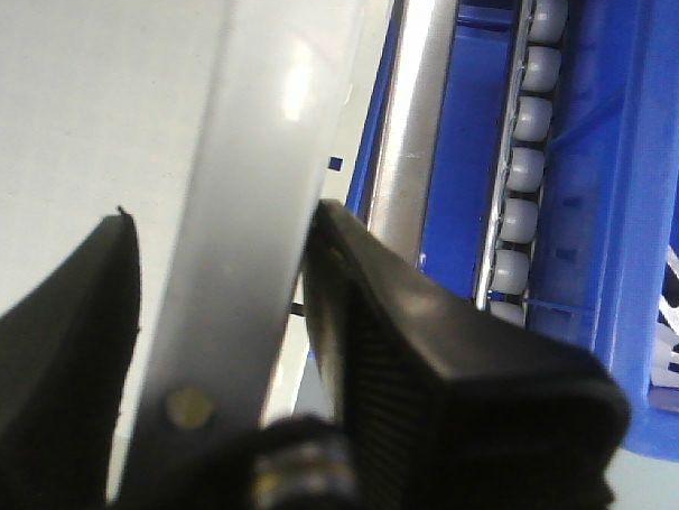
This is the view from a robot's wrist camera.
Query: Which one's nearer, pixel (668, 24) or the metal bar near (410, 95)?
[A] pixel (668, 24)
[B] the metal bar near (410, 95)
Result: A
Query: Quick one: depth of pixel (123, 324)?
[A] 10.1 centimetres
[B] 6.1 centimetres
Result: A
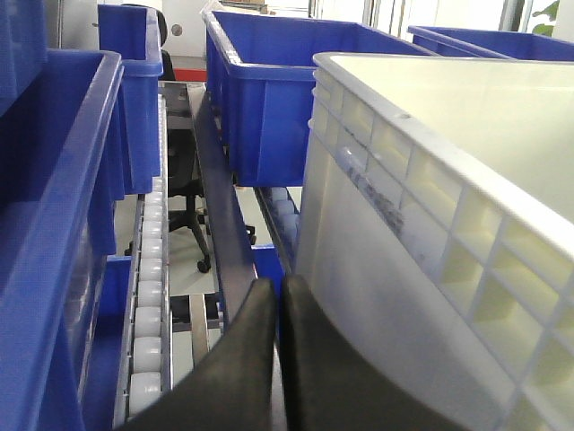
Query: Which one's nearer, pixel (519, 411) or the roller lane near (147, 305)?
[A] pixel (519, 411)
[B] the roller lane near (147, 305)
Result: A
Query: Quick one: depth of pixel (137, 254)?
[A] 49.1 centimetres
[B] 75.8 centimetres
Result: A
